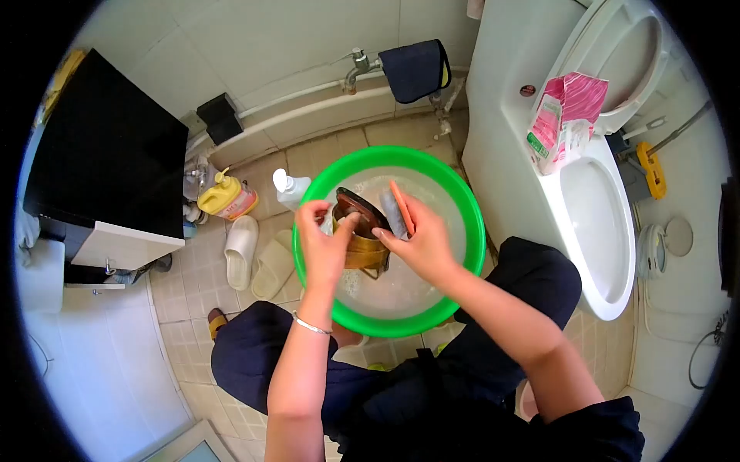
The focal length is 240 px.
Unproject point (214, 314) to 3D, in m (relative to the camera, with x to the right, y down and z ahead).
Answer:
(-0.606, 0.291, 0.696)

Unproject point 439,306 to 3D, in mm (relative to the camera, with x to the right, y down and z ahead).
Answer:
(119, 132, 426)

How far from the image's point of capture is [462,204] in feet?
1.510

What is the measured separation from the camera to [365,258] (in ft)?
1.144

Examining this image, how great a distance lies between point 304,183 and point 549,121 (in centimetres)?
53.7

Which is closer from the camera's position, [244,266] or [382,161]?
[382,161]

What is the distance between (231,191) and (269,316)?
41.7cm

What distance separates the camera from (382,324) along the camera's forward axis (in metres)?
0.423

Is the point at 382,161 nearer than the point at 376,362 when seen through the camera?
Yes

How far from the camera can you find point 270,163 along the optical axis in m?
0.801

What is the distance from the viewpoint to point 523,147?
379 millimetres

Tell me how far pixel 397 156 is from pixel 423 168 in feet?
0.190

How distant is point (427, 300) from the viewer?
532 mm

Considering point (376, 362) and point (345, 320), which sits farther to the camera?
point (376, 362)

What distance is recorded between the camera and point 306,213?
12.25 inches

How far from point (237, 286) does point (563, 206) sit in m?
0.957

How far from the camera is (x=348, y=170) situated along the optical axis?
0.445 m

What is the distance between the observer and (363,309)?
0.544 meters

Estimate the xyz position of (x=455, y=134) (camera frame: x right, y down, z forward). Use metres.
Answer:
(0.274, -0.360, 0.744)

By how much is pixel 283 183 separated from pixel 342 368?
1.368 feet

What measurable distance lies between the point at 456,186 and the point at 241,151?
751 millimetres
